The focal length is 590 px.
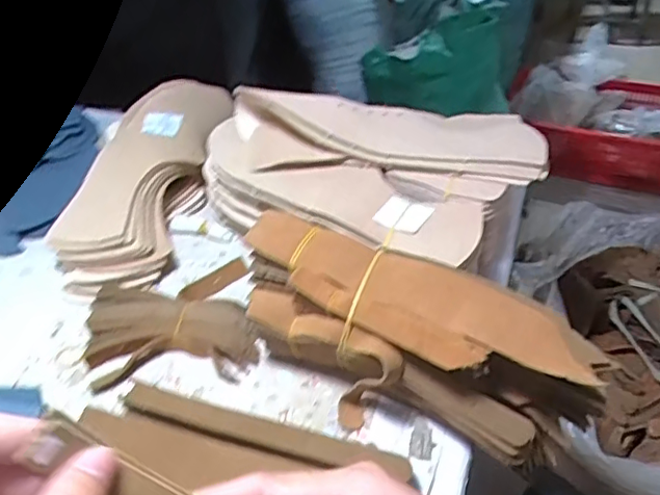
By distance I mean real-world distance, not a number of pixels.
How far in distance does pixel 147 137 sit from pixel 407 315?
1.077ft

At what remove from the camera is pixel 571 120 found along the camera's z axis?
2.116m

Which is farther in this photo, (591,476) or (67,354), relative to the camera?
(591,476)

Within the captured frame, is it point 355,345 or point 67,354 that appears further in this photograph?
point 67,354

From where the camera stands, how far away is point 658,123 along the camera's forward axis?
1884 millimetres

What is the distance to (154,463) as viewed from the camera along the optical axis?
0.364 meters

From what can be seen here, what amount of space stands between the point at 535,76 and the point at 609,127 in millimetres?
310

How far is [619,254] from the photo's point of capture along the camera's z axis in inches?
28.41

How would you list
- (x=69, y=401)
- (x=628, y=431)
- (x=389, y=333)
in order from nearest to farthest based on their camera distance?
(x=389, y=333) → (x=69, y=401) → (x=628, y=431)

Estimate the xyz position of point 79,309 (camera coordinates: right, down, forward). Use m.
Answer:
(-0.202, 0.050, 0.475)

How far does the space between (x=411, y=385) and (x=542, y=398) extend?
0.080 metres

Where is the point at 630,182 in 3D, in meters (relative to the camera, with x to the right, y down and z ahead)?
(0.973, -0.210, 1.907)

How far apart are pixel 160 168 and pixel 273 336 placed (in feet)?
0.685

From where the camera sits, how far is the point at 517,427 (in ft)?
1.146

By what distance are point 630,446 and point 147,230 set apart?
0.546 meters

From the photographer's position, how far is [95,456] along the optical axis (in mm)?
189

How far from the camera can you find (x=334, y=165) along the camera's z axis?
0.478 meters

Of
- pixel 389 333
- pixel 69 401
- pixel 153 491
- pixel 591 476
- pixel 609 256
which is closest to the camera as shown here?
pixel 153 491

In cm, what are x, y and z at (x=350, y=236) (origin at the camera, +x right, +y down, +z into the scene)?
(1.5, -0.8, 42.8)

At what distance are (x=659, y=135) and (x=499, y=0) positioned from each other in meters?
0.672

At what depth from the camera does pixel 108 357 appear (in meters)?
0.433

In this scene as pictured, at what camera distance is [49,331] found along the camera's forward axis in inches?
18.30

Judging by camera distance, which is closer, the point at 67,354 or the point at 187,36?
the point at 67,354
